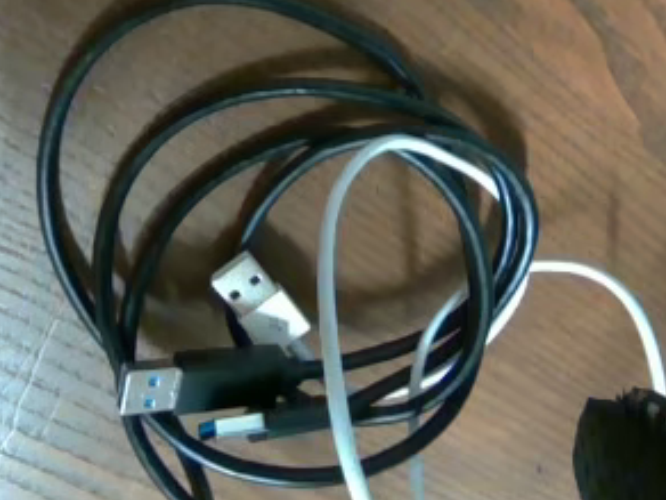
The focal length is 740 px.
Operator: The black USB plug near (213, 377) — how long is it?
A. 0.033 m
B. 0.047 m
Robot: B
Operator: Jaw opening for the black USB plug near (213, 377) in m?
Robot: 0.016 m.
Operator: I want to know how far the black USB plug near (213, 377) is from the camera.
A. 0.065 m
B. 0.110 m
C. 0.186 m
Robot: C
